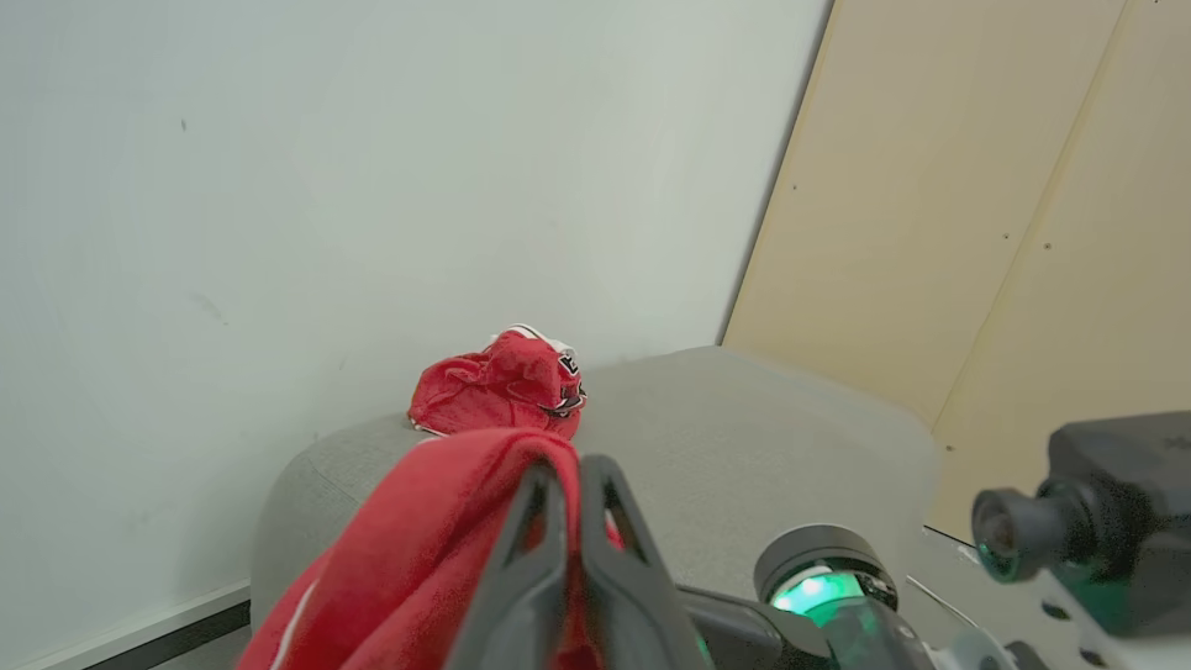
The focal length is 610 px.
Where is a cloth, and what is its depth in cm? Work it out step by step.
Location: (510, 385)
Endpoints: (421, 377), (580, 383)
Span in the image = √((580 - 421)² + (383 - 377)²) = 159 px
Real span ≈ 16.2 cm
Depth = focal length × real span / span in the image = 610 × 16.2 / 159 = 62.2 cm
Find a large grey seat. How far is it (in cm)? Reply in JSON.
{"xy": [757, 450], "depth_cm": 72.6}
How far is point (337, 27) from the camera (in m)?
0.58
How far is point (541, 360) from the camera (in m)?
0.57
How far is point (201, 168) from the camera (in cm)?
53.4
